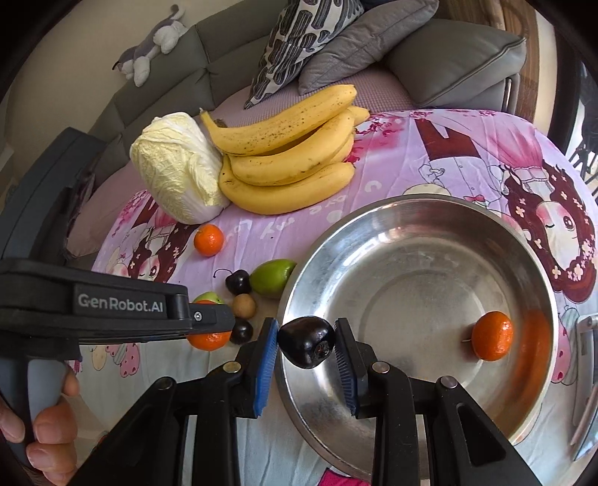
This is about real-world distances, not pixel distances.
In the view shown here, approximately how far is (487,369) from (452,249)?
115 millimetres

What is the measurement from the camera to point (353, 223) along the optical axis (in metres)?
0.20

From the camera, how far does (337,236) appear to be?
200mm

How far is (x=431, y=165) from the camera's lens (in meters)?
0.24

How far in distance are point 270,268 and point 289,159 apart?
12.3cm

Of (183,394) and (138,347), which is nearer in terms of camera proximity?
(183,394)

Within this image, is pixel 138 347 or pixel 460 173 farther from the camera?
pixel 138 347

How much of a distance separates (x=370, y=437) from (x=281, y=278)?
0.16m

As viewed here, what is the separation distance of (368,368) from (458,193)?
0.22 metres

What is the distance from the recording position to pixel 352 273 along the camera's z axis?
0.684 feet

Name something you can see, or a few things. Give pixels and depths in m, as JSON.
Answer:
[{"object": "dark purple fruit", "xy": [305, 340], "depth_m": 0.113}, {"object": "bowl", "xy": [373, 217], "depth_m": 0.198}, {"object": "small tangerine", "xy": [491, 340], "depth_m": 0.116}]

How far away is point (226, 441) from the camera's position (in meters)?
0.04

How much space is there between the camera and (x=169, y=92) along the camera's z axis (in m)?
0.79

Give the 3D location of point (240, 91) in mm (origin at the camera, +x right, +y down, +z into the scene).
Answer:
(-267, -736, 749)

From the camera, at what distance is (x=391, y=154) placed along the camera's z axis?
26.7cm

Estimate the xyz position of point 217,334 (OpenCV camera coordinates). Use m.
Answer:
(-0.058, 0.048, 0.145)

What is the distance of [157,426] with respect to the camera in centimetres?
4.5

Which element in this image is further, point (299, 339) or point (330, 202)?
point (330, 202)
